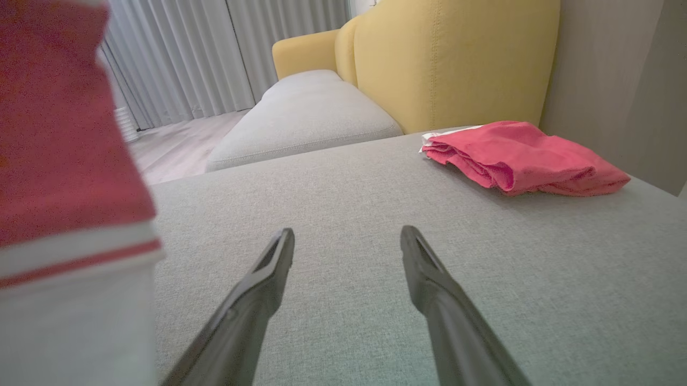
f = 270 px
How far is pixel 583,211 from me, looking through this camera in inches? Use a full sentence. The scene depth at pixel 583,211 is 9.7 inches.
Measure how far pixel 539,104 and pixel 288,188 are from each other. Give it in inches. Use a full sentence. Between pixel 539,104 and pixel 288,188, the distance is 26.0 inches.
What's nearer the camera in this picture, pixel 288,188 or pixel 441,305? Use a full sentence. Pixel 288,188 and pixel 441,305 differ in depth, and the closer of them is pixel 441,305.
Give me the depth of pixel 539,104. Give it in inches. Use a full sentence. Judging by eye, pixel 539,104 is 24.7 inches from the camera.
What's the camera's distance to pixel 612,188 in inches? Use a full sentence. Pixel 612,188 has a depth from the camera of 10.4 inches.
